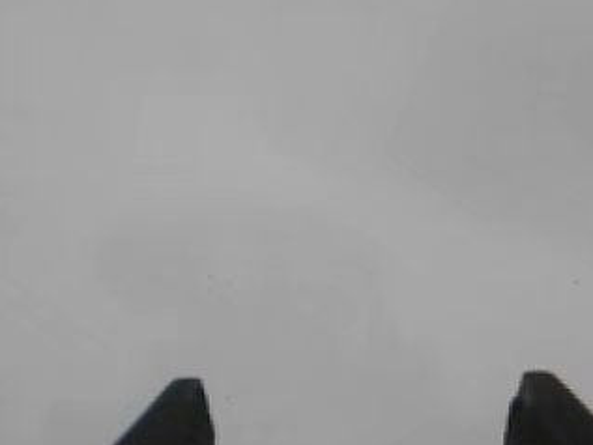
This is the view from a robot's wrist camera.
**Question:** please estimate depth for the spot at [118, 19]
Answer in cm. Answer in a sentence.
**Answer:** The spot at [118, 19] lies at roughly 29.5 cm from the camera.

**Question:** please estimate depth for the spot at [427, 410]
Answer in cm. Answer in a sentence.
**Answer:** The spot at [427, 410] lies at roughly 30.1 cm from the camera.

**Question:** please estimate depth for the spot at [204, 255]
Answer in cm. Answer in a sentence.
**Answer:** The spot at [204, 255] lies at roughly 30.6 cm from the camera.

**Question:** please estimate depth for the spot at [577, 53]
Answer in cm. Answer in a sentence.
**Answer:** The spot at [577, 53] lies at roughly 26.4 cm from the camera.

